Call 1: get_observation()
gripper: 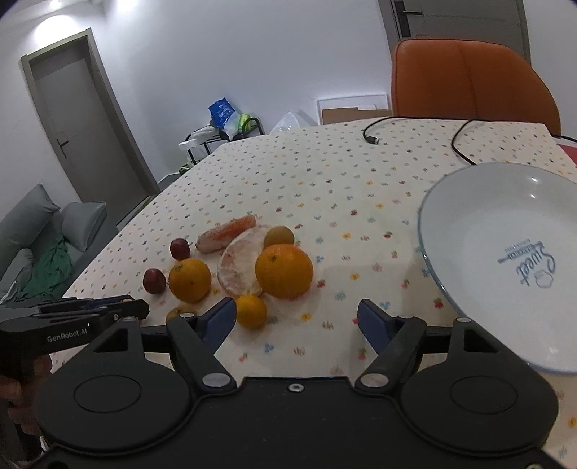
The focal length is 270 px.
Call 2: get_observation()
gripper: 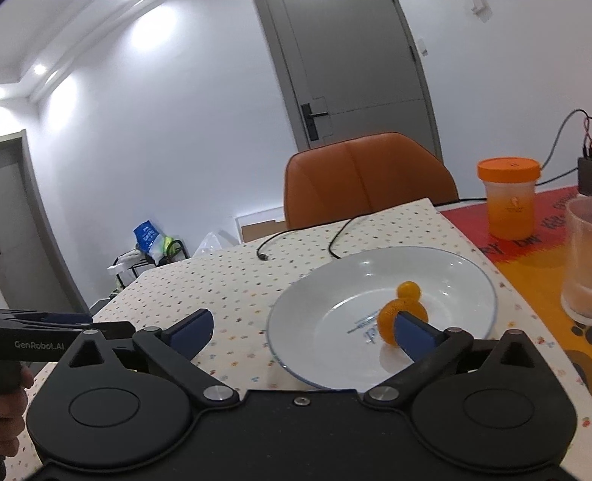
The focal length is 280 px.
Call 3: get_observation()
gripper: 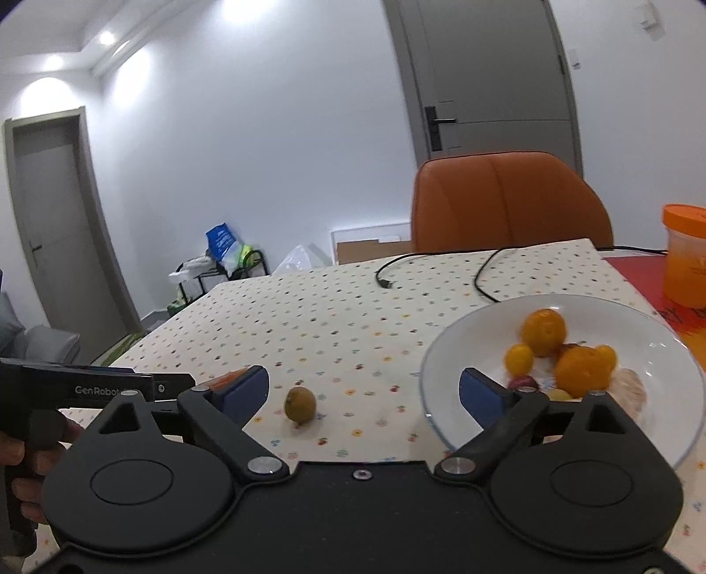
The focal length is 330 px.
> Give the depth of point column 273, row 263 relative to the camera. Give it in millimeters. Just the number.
2003
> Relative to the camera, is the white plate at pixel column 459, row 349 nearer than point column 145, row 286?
Yes
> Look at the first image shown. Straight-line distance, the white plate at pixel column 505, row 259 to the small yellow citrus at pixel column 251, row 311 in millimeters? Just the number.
195
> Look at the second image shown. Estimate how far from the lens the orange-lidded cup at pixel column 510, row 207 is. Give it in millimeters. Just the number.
302
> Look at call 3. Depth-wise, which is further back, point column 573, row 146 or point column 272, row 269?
point column 272, row 269
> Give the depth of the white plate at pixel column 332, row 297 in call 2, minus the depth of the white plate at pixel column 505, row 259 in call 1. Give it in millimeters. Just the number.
143
